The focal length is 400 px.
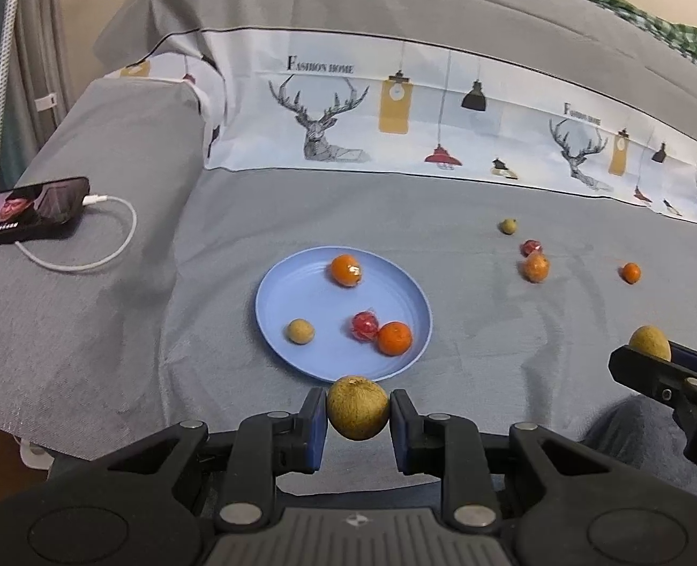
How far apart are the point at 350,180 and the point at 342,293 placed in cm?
27.1

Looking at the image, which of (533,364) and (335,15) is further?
(335,15)

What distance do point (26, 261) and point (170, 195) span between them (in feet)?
0.654

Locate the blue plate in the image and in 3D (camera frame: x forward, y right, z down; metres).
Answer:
(286,293), at (0.469, -0.074, 0.012)

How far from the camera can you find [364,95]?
72.9 cm

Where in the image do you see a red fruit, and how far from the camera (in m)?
[364,324], 0.430 m

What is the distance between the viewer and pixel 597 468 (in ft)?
0.226

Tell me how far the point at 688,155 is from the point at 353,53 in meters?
1.020

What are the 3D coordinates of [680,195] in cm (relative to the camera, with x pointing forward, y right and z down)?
(89.2, 102.1, -28.7)

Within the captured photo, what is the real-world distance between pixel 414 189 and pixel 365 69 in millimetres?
268

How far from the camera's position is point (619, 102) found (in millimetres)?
752

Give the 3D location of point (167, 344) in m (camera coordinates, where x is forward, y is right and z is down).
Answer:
(0.393, -0.195, 0.064)

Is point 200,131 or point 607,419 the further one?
point 200,131

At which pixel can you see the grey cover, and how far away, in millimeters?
(479, 330), 473 millimeters

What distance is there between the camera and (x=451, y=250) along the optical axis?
0.582 m

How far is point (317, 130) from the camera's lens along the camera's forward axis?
29.19 inches

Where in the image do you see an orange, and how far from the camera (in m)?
(345,270), 0.485 m

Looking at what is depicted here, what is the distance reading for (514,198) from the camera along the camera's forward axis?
28.25 inches

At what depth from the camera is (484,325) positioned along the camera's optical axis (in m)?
0.480

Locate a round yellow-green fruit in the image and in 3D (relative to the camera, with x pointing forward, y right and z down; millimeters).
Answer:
[357,407], at (128, 3, 41)

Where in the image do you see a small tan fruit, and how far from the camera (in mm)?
[300, 330], 417 mm

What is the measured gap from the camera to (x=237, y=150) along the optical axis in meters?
0.695

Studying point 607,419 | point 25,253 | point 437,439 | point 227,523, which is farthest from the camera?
point 607,419
